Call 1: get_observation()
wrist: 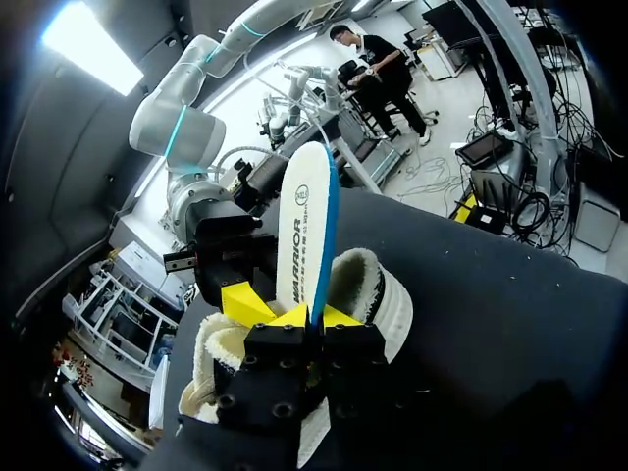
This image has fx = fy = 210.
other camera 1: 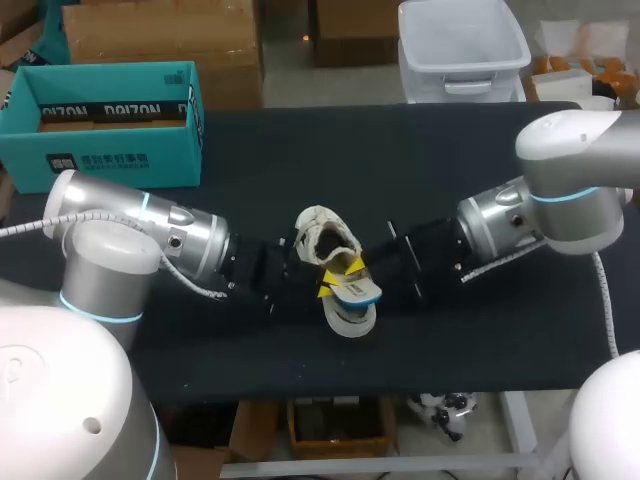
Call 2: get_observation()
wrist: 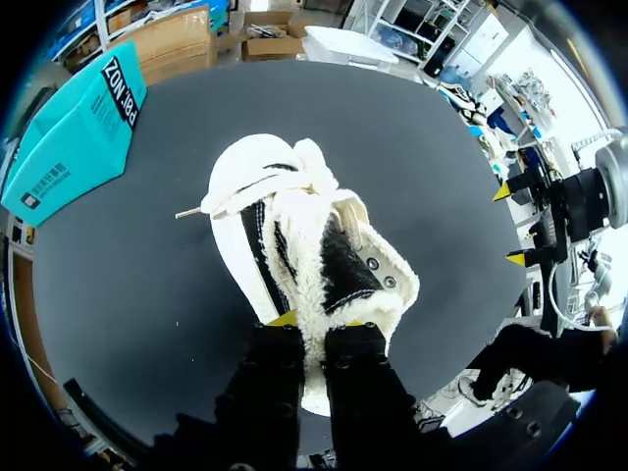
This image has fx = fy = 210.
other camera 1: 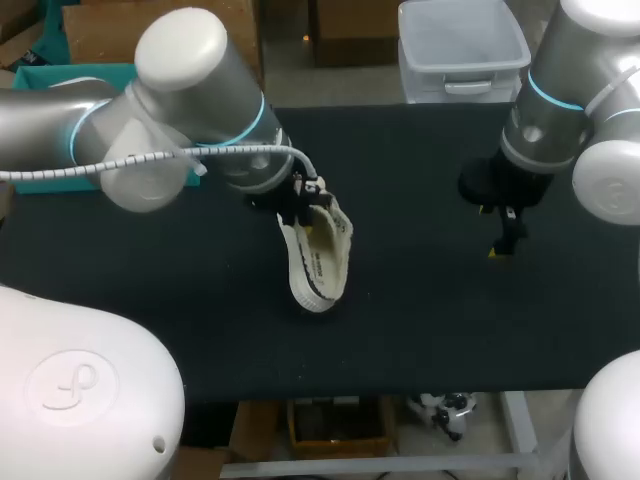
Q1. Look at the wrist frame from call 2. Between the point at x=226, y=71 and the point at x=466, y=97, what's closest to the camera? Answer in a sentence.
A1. The point at x=226, y=71 is in front.

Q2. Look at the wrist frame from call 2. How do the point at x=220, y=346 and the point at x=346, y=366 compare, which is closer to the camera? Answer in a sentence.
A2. The point at x=346, y=366 is nearer the lens.

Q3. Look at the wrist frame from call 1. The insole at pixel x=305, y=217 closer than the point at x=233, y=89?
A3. yes

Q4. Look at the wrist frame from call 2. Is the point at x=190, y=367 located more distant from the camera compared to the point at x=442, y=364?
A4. no

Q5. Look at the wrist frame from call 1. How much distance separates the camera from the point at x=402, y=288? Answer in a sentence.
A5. I'd say 0.13 m.

